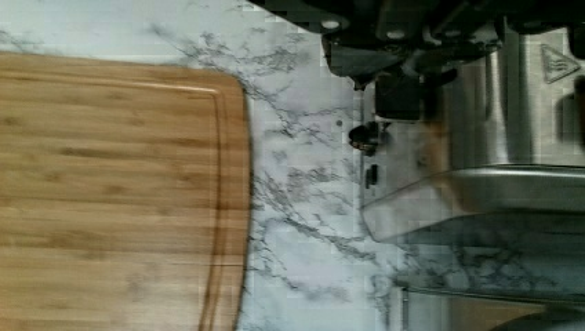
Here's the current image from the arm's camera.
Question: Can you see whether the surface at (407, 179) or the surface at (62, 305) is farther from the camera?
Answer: the surface at (62, 305)

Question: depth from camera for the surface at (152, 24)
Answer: around 394 millimeters

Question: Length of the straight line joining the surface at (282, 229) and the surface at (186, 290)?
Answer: around 91 millimeters

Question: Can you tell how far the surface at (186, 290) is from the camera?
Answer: around 327 millimeters

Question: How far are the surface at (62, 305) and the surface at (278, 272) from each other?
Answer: around 162 millimeters

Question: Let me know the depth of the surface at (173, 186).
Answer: around 344 millimeters

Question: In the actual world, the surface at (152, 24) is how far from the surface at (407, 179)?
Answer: around 278 millimeters

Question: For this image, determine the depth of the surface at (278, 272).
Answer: around 357 millimeters

